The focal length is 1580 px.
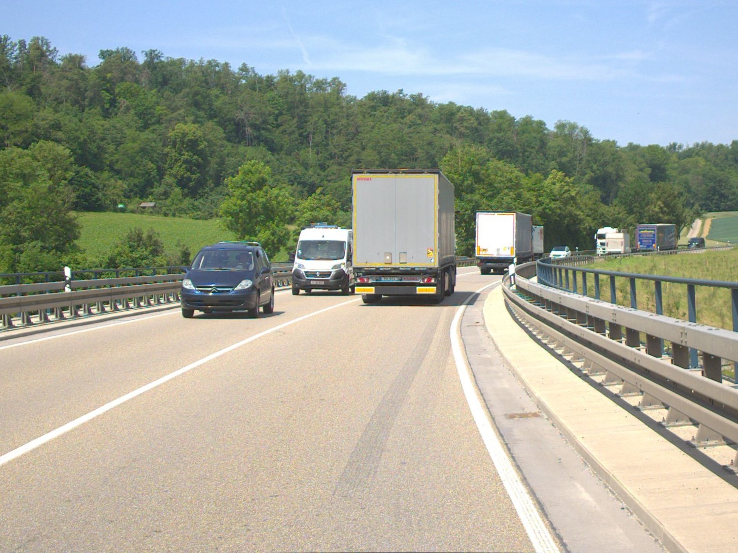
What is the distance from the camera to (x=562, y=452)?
1192 cm

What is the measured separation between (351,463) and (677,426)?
273 centimetres

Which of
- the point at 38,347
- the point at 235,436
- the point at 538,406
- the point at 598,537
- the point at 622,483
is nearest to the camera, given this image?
the point at 598,537

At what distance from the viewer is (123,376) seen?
19.0 metres

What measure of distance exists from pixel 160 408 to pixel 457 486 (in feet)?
18.5

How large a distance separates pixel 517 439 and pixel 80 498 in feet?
13.9

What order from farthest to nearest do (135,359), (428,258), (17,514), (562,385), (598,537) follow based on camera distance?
(428,258)
(135,359)
(562,385)
(17,514)
(598,537)

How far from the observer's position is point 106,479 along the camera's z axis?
10478 millimetres

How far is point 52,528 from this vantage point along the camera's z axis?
866cm

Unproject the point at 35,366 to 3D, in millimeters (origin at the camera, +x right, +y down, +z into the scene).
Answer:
(-4262, 1148, 20295)

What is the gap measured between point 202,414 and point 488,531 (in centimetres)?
638

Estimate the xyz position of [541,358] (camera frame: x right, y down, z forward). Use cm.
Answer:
(225, 106, 2060)

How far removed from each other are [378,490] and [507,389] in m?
7.48

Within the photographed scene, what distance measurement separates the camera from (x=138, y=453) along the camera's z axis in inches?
463

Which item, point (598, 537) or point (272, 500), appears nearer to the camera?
point (598, 537)

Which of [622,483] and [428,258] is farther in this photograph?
[428,258]

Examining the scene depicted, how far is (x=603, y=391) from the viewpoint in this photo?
15765mm

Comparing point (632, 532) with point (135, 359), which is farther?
point (135, 359)

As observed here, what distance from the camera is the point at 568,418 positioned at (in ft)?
45.2

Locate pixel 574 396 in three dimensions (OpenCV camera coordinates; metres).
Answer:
(2.00, 1.16, 15.37)

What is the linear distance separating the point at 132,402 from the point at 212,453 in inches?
159

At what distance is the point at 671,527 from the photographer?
26.9ft

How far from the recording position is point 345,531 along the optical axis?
8571 mm
